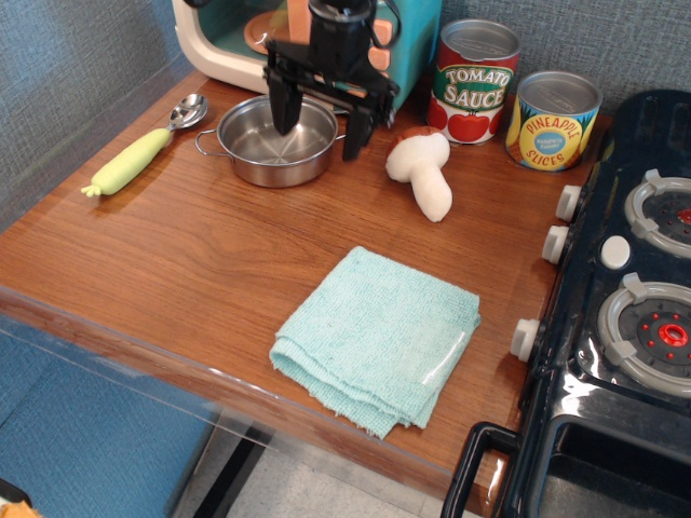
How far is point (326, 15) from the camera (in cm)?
40.9
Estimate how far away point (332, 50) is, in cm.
43.2
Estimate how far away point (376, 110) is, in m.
0.46
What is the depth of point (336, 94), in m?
0.46
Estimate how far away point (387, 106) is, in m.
0.45
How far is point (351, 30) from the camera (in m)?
0.42
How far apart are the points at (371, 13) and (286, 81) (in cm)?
7.5
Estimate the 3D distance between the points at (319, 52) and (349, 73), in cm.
2.6
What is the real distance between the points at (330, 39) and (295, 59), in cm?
3.7
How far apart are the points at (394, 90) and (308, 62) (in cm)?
6.2
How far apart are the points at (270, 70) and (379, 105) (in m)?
0.09
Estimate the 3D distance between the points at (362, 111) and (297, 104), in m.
0.07
